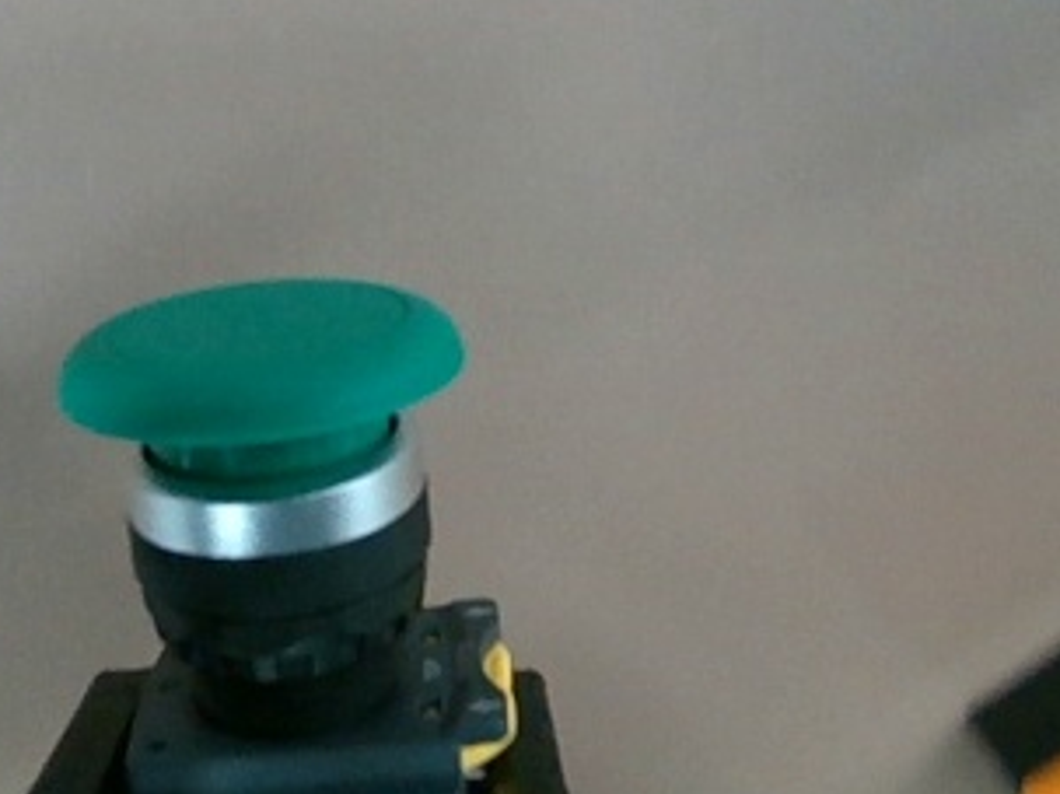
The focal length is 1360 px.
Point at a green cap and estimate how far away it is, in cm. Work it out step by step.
Location: (250, 383)
Opposite edges: (61, 384), (446, 384)
Span in pixels = 446 − 61 = 385 px
Real span ≈ 3.7 cm
Depth = focal length × real span ÷ span in pixels = 1360 × 3.7 ÷ 385 = 13.1 cm
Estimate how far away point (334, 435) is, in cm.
13.0
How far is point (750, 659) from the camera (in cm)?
34.2
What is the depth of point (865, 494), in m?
0.331
